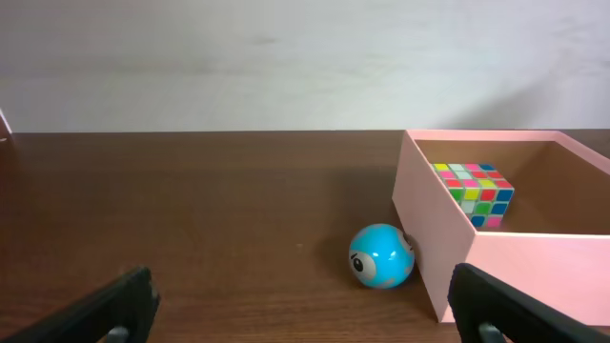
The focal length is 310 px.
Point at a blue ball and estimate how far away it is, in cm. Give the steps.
Position in the image: (382, 256)
Edges: (349, 256), (414, 256)
Size in pixels = 414 - 349 = 65 px
Real size ≈ 5.8 cm
Distance from the camera = focal length × real size / size in pixels = 310 × 5.8 / 65 = 27.7 cm
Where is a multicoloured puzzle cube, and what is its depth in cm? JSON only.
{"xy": [481, 191], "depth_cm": 34.3}
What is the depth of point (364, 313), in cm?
27.2
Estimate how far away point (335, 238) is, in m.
0.35
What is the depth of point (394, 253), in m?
0.27
